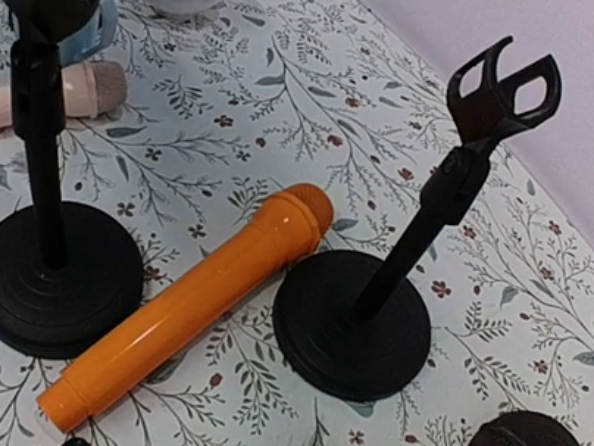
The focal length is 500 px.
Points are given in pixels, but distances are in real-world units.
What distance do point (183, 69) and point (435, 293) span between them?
1.041ft

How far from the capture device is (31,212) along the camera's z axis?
0.301 metres

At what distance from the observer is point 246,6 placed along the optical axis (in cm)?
59.7

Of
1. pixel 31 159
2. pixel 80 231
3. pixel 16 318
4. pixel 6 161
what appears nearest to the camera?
pixel 31 159

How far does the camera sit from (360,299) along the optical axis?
315 millimetres

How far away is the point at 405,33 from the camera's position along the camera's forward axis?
68.8cm

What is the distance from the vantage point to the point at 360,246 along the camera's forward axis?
390mm

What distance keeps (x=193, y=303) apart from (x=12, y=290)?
0.367 ft

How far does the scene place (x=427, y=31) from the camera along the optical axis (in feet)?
2.137

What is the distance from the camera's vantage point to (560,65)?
495 mm

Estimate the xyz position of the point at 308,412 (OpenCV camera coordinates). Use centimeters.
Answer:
(0.7, 11.5, 29.0)

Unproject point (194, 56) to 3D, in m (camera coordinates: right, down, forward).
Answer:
(-0.105, -0.172, 0.492)

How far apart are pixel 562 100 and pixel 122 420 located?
531 mm

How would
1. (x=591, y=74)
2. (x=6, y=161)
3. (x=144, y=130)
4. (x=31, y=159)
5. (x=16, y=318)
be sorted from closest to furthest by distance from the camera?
1. (x=31, y=159)
2. (x=16, y=318)
3. (x=6, y=161)
4. (x=144, y=130)
5. (x=591, y=74)

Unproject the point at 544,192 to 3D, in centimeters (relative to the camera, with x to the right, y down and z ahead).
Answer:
(28.2, -3.3, 52.3)

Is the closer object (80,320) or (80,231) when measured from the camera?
(80,320)

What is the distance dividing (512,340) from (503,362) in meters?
0.025

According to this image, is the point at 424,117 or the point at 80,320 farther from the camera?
the point at 424,117

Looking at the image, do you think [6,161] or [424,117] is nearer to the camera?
[6,161]

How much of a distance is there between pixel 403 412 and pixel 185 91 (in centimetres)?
33.4

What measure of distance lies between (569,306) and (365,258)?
218 millimetres

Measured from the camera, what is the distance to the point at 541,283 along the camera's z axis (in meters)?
0.425

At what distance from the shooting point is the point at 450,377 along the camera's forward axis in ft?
1.095
